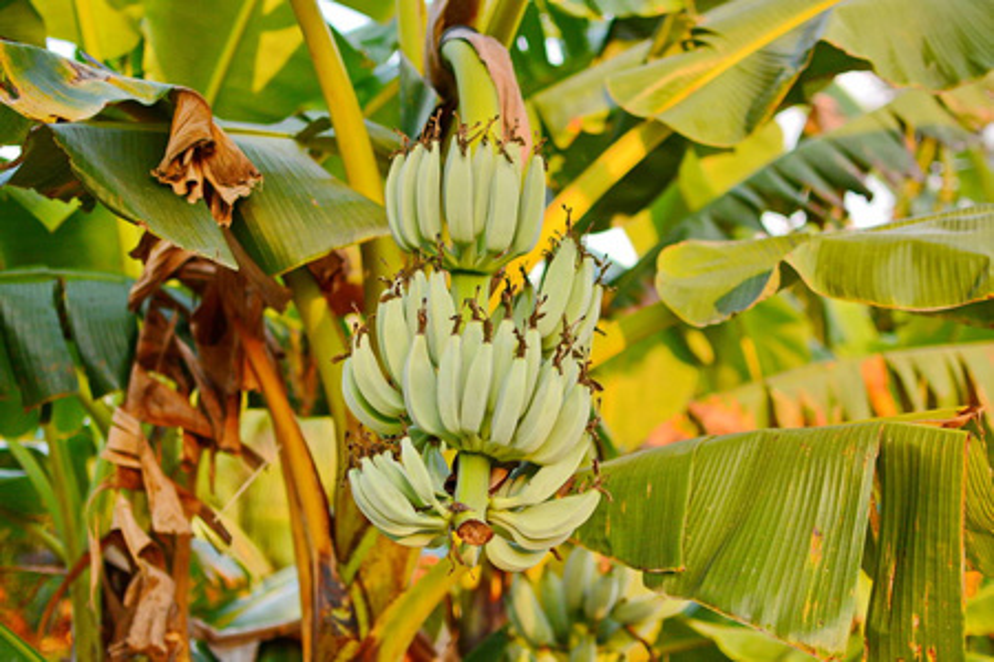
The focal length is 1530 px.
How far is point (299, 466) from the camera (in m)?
2.243
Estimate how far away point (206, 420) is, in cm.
240.3
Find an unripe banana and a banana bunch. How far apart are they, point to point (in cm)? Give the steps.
Unripe banana: at (460, 193), depth ≈ 180.9 cm
Banana bunch: at (464, 378), depth ≈ 168.1 cm
Offset across the image ≈ 21.6 cm
Depth offset = 180.9 - 168.1 = 12.8 cm
Straight-line distance = sqrt(offset across the image^2 + depth offset^2) = sqrt(21.6^2 + 12.8^2) = 25.1 cm
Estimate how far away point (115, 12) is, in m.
2.684
